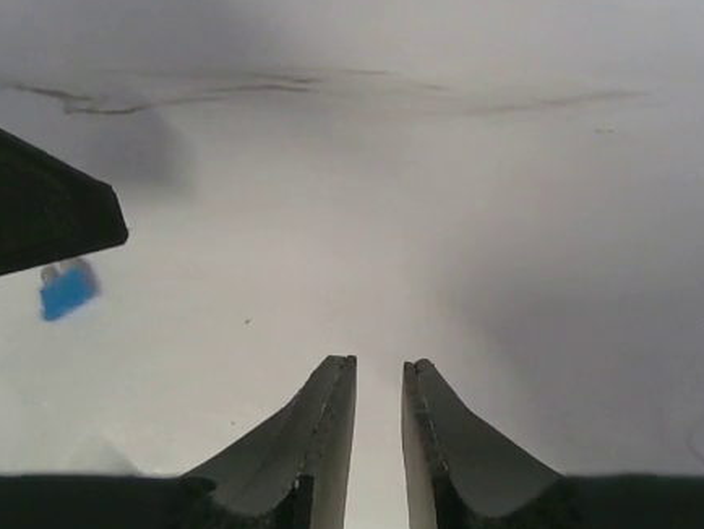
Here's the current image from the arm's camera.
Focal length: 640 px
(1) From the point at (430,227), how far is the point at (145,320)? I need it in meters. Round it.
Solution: 0.10m.
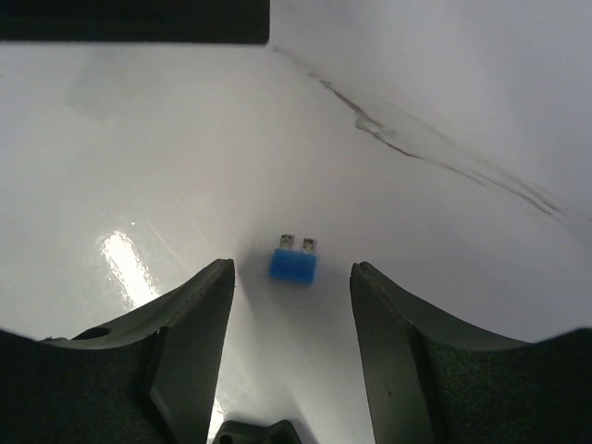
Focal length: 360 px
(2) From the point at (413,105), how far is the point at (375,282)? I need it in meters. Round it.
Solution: 0.09m.
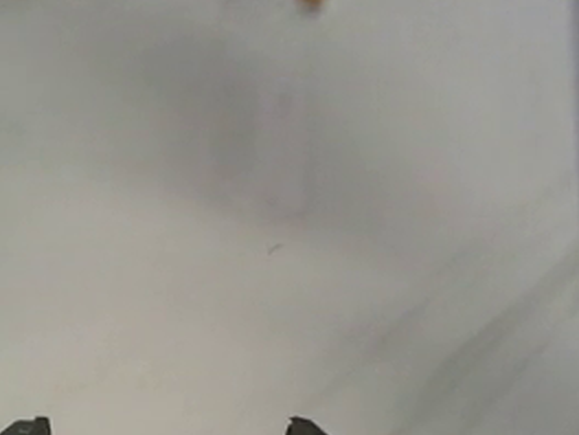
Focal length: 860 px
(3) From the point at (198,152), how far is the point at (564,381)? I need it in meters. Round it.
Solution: 0.43m.
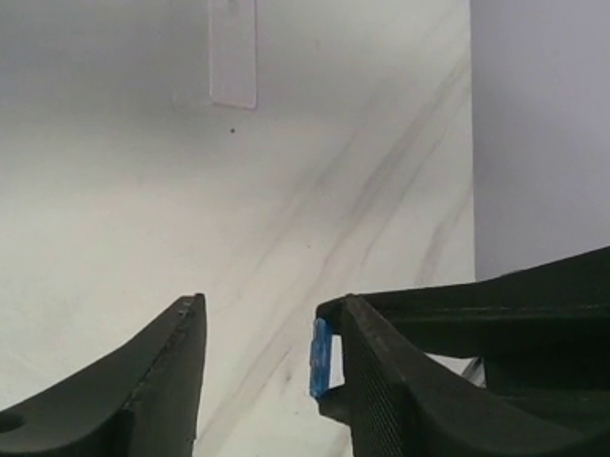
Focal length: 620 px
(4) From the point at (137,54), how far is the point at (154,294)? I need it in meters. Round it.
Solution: 0.10m.
